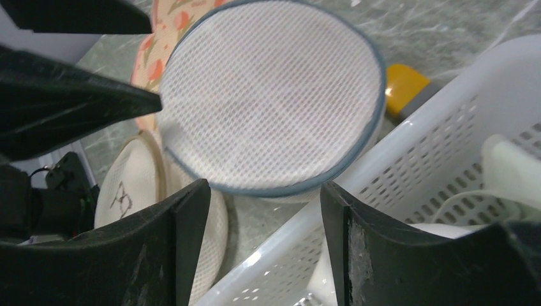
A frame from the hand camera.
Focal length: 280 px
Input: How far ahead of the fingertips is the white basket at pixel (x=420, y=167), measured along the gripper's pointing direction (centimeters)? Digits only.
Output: 3.8
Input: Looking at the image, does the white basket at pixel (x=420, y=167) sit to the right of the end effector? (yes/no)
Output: yes
